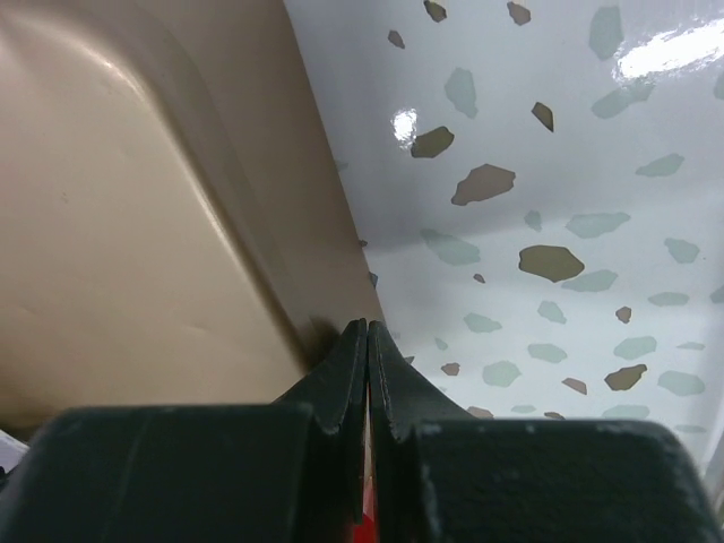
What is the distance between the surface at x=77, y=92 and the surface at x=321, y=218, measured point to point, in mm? The distance separating the surface at x=77, y=92 and the surface at x=321, y=218 is roughly 73 mm.
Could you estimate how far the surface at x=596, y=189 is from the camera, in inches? Along the camera's viewing axis, the surface at x=596, y=189 is 5.0 in out.
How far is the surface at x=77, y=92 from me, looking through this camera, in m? The depth of the surface at x=77, y=92 is 0.075 m.
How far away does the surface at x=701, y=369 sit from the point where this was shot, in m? Measured from the camera, the surface at x=701, y=369 is 0.167 m away.
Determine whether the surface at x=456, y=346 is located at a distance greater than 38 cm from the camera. No
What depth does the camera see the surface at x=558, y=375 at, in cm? The surface at x=558, y=375 lies at roughly 19.1 cm from the camera.
